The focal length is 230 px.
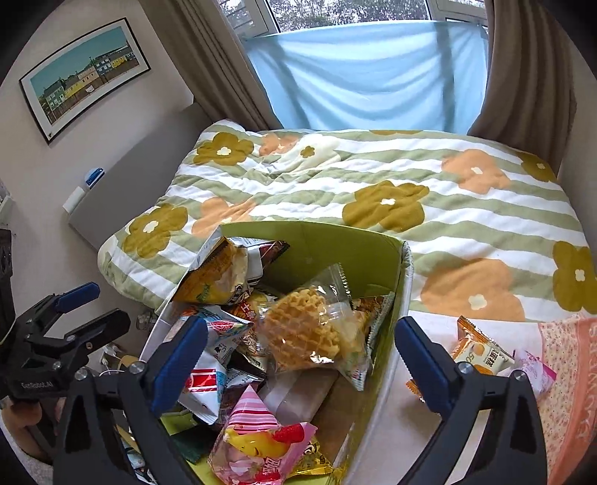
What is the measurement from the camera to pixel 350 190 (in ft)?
2.41

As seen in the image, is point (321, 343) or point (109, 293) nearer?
point (321, 343)

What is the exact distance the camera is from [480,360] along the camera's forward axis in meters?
0.17

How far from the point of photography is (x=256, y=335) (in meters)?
0.24

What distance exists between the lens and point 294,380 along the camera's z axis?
0.22 metres

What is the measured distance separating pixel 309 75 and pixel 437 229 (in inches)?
44.42

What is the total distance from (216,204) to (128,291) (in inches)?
18.64

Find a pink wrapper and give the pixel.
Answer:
[534, 373]

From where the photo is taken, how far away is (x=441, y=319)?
263 millimetres

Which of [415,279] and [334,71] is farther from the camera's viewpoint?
[334,71]

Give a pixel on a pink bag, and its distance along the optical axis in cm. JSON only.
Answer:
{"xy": [261, 444], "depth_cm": 12.5}

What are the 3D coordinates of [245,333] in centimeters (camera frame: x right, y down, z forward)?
(-5.8, 8.5, 23.3)

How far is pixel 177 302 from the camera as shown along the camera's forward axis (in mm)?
243

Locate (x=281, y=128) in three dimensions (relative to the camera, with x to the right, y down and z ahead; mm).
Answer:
(-113, -797, 1286)

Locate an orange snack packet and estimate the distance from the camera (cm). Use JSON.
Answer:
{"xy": [481, 351], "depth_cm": 17.1}

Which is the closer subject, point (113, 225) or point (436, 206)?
point (436, 206)

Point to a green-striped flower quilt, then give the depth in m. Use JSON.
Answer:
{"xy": [410, 194], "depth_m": 0.638}

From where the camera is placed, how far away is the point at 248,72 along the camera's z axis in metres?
0.96

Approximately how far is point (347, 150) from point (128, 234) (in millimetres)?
980

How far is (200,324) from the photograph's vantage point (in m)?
0.10

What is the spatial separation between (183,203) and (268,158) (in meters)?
0.43
